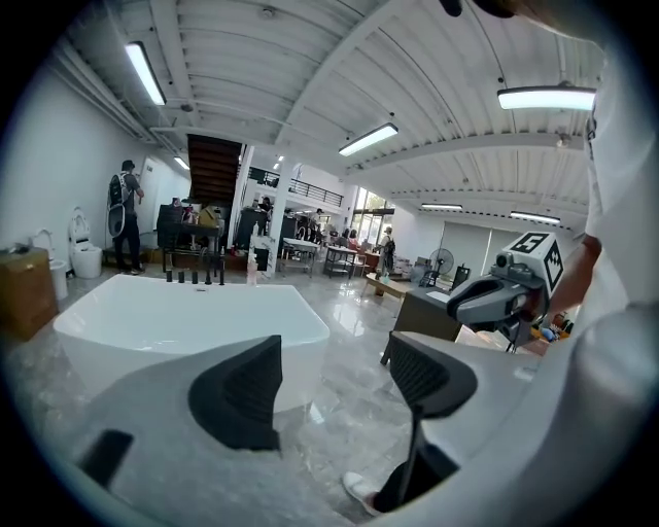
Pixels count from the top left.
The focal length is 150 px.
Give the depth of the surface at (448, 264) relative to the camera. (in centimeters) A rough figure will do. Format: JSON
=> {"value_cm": 419}
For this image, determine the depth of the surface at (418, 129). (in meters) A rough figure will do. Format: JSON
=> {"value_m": 1.65}
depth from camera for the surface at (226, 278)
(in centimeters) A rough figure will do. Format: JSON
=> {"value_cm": 242}
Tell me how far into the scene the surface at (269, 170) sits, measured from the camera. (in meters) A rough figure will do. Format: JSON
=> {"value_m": 7.50}
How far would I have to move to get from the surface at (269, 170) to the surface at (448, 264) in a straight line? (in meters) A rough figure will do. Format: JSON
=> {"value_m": 9.35}
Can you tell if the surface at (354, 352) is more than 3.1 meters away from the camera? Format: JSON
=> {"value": false}
